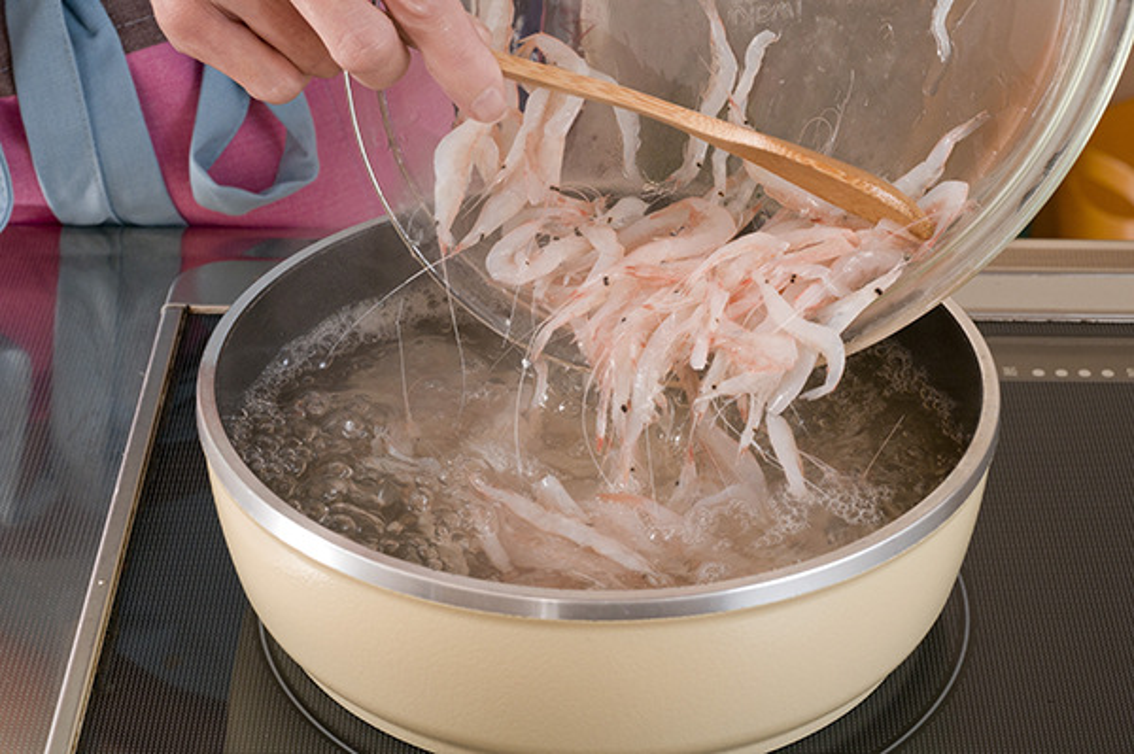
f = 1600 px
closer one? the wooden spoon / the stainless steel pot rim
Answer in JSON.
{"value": "stainless steel pot rim"}
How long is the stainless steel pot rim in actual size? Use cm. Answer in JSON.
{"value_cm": 23}
